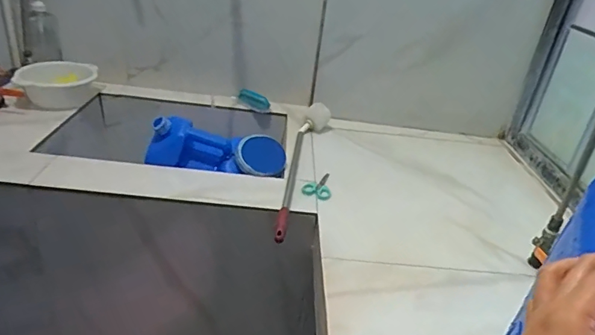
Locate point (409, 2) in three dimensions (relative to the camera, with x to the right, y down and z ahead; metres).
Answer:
(0.327, -0.483, 1.313)

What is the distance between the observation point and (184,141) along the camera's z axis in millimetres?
1036

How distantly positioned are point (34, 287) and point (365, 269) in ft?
2.38

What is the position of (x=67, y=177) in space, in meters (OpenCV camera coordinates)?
(-0.452, 0.020, 0.883)

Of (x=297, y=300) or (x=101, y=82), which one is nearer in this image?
(x=297, y=300)

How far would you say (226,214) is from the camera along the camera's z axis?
0.93m

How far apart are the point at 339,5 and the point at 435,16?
0.31 meters

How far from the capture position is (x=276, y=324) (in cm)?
111.1

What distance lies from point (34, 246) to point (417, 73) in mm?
1132

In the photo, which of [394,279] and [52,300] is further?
[52,300]

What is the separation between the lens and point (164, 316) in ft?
3.50

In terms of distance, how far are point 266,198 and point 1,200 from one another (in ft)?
1.71

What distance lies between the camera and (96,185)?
88.6 centimetres

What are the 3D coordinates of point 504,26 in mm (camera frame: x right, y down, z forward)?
(607, -413, 1314)

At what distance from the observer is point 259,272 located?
1025 millimetres

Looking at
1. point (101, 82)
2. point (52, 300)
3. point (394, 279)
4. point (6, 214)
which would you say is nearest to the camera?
point (394, 279)

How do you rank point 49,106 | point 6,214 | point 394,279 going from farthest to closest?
1. point 49,106
2. point 6,214
3. point 394,279

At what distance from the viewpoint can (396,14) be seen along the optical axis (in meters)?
1.32

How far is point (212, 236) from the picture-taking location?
948 millimetres

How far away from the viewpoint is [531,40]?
1299mm

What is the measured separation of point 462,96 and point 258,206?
2.674 ft

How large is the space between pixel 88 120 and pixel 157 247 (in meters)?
0.49
